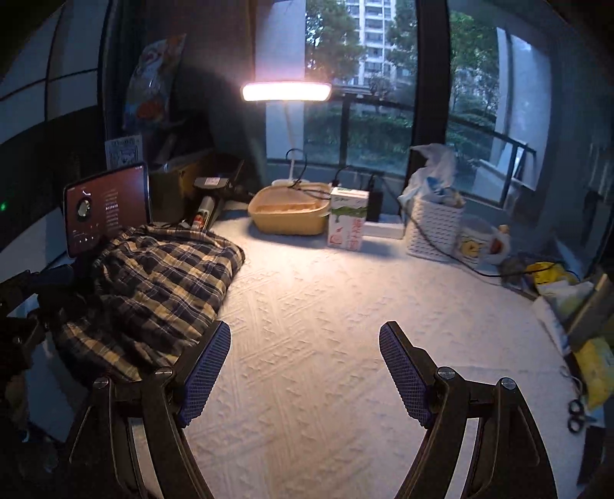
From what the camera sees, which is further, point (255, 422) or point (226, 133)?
point (226, 133)

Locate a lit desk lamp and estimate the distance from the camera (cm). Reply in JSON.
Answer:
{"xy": [286, 92], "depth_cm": 32.7}

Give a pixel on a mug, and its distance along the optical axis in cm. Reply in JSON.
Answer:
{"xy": [480, 242], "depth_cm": 36.1}

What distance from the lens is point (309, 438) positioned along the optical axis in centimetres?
18.1

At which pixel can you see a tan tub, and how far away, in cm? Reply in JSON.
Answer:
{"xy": [288, 215], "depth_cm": 43.1}

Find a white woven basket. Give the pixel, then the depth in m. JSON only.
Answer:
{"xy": [434, 230], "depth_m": 0.386}

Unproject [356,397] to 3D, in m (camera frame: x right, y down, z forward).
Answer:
(0.054, 0.143, 0.218)

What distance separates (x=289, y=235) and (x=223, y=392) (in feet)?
1.10

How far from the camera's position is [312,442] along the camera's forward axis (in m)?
0.18

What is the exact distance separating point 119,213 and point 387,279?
0.56 meters

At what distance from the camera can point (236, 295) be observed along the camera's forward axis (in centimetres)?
33.6

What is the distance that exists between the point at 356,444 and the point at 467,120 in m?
2.30

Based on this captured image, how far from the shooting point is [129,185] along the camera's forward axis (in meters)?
0.39

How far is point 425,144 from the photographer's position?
0.42 m

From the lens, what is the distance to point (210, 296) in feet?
0.97

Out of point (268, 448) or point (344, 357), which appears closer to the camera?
point (268, 448)

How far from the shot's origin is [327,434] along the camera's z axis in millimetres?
184

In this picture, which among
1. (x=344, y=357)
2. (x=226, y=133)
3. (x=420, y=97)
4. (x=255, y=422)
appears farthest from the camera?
(x=226, y=133)

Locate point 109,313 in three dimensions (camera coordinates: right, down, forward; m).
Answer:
(-0.257, 0.067, 0.227)

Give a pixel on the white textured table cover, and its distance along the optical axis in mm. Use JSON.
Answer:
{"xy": [315, 326], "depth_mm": 298}

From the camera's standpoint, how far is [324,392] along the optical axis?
0.22m

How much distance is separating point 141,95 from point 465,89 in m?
2.60

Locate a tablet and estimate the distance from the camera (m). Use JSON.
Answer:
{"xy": [109, 207], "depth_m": 0.380}
